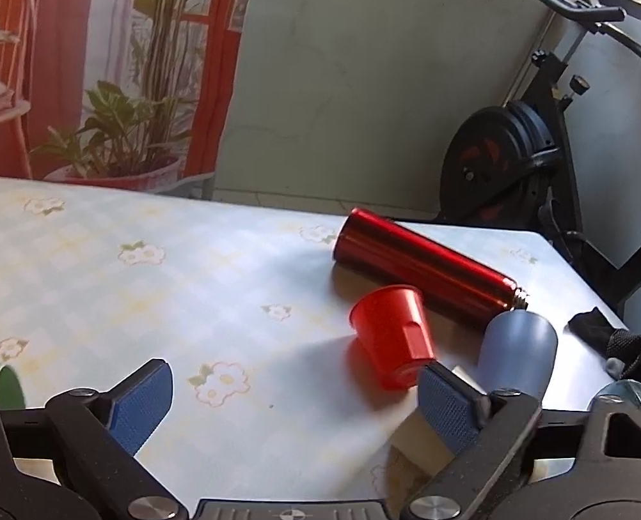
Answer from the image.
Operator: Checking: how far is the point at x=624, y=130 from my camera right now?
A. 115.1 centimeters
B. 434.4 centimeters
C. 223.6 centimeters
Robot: A
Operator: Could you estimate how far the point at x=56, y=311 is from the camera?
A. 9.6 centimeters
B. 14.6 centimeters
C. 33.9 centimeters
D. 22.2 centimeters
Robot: C
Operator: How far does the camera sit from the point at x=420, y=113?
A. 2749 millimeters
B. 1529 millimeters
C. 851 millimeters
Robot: B
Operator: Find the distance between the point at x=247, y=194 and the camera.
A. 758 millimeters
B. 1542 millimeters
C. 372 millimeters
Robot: B
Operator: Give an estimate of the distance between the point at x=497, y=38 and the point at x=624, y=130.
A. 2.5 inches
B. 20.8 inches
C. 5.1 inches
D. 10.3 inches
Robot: B
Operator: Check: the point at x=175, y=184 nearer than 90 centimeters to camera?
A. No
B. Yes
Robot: A
